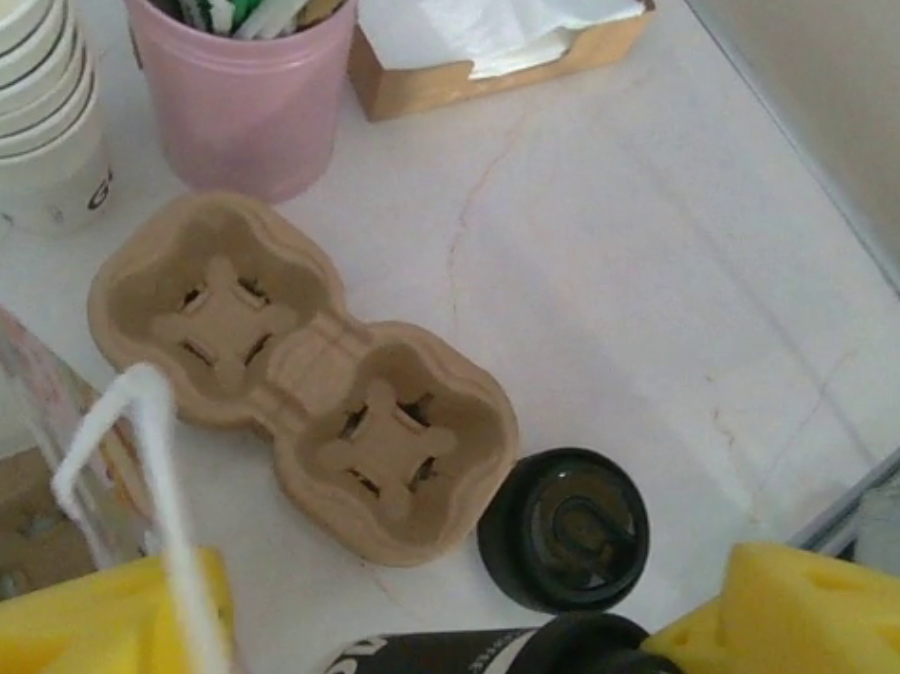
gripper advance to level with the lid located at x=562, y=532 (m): 0.232
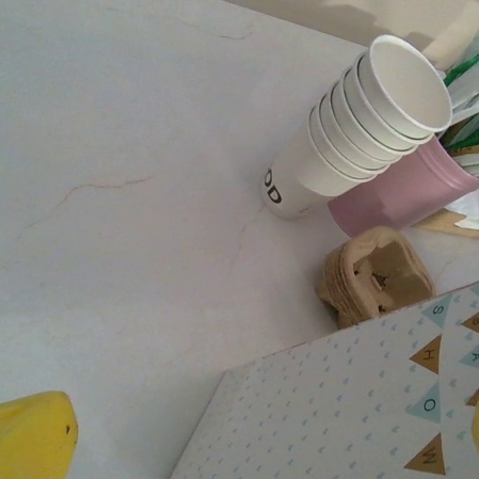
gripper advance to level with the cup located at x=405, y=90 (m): 0.282
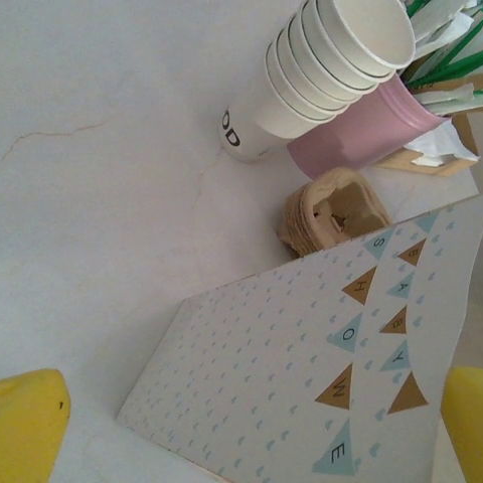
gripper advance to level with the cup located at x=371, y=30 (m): 0.250
